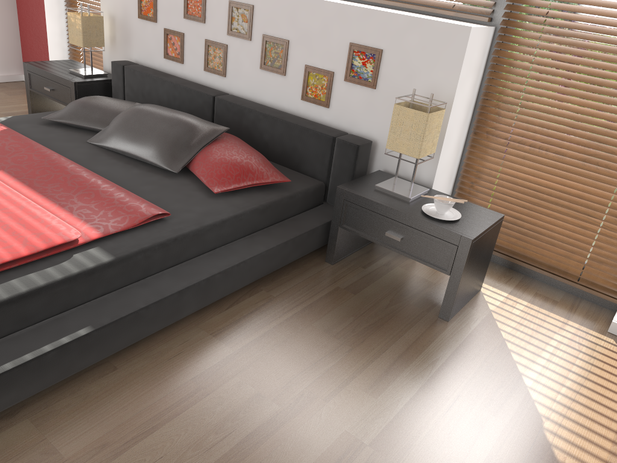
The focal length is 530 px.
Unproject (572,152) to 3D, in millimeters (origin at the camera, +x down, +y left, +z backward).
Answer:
(-383, -1276, -2580)

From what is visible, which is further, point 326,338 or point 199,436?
point 326,338

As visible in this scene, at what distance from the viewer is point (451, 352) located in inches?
87.6

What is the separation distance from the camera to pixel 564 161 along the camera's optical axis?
8.53 ft

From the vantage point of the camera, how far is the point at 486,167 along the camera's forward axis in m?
2.84

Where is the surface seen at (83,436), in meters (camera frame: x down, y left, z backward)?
(0.62, 0.68, -1.62)

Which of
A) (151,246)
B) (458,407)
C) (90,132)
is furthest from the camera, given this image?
(90,132)

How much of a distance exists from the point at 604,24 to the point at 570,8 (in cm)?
16

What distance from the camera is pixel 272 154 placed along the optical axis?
313 cm

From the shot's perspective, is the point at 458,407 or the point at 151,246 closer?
the point at 458,407

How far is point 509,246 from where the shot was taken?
2.89 m

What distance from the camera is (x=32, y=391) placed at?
1.67 m

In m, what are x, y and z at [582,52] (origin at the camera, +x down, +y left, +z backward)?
(-0.81, -1.24, -2.43)

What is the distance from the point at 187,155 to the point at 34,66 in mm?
2079

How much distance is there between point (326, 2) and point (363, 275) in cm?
146

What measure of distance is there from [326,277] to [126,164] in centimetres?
121

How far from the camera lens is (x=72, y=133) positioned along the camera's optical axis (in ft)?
10.3

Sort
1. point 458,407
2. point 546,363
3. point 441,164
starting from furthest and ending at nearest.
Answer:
1. point 441,164
2. point 546,363
3. point 458,407

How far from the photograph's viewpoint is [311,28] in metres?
2.94

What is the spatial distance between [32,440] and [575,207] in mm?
2492

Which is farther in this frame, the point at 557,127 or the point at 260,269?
the point at 557,127

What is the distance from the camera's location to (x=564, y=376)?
2175 mm

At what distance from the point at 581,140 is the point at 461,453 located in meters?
1.61
